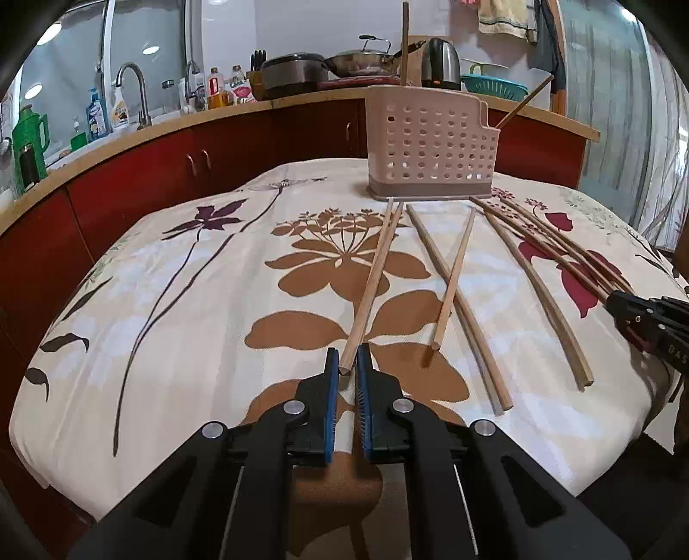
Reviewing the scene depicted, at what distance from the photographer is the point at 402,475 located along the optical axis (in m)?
0.089

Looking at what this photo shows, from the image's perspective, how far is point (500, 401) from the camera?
4.34 inches

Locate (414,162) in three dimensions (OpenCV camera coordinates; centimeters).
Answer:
(8.2, -15.3, 28.5)

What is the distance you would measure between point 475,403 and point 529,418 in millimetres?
33

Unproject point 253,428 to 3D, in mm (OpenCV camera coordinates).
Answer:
(-26, 38, 63)

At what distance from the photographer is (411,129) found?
0.258 metres

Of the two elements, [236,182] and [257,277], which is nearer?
[257,277]

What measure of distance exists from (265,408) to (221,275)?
13.3 centimetres

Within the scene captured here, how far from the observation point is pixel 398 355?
0.141 metres

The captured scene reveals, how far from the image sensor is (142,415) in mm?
106

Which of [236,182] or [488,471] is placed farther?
[236,182]

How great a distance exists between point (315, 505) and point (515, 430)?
99 millimetres

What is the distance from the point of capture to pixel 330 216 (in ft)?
0.935

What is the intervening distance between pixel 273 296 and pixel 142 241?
0.273m

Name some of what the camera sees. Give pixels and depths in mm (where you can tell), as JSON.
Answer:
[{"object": "sink tap", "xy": [143, 92]}, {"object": "pink perforated utensil holder", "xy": [428, 144], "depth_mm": 270}, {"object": "flowered tablecloth", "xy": [181, 310], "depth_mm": 176}]

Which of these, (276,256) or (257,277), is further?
(276,256)

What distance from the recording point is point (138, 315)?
0.173 metres

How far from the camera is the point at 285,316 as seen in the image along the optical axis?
16.7 centimetres
